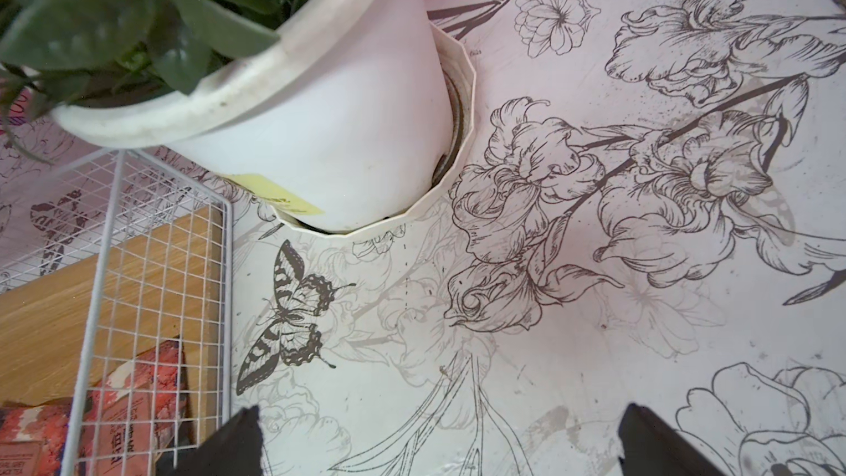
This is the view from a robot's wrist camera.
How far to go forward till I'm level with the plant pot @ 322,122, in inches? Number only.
3.3
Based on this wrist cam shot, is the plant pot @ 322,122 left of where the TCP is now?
Yes.
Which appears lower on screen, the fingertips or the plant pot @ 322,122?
The fingertips.
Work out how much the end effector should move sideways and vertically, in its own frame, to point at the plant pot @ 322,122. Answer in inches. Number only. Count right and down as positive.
[-1.9, -2.1]
